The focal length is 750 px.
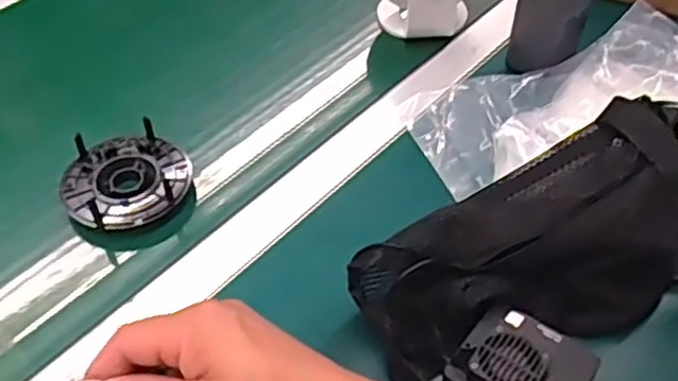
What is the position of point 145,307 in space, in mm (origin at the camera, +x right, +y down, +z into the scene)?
(-142, 85, 552)

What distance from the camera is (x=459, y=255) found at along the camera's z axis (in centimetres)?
50.4

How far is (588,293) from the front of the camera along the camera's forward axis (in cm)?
51.2

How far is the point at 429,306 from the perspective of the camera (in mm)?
489

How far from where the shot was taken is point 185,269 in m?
0.58

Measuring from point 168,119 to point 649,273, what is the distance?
43.2 centimetres

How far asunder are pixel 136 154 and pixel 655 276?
0.41 m

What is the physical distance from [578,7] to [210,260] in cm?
37.7

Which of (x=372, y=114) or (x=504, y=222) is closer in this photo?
(x=504, y=222)

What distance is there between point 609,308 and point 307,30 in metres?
0.40

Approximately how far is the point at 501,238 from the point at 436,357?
0.09 meters

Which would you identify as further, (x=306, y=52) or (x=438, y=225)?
(x=306, y=52)

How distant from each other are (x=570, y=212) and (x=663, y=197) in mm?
75

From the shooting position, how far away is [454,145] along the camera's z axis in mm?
630

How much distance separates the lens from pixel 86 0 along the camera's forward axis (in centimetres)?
85.7

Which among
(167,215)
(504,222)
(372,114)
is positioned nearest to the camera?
(504,222)

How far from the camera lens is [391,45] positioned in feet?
2.44

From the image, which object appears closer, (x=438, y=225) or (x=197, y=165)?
(x=438, y=225)

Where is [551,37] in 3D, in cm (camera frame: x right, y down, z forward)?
(18.4, -13.3, 65.2)

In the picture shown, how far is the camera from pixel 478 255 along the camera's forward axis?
50.0 centimetres

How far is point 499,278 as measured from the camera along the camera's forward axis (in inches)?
19.61

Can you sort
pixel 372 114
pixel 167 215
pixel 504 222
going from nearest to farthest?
pixel 504 222
pixel 167 215
pixel 372 114

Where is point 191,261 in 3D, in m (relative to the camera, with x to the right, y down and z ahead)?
(-0.114, 0.055, 0.587)
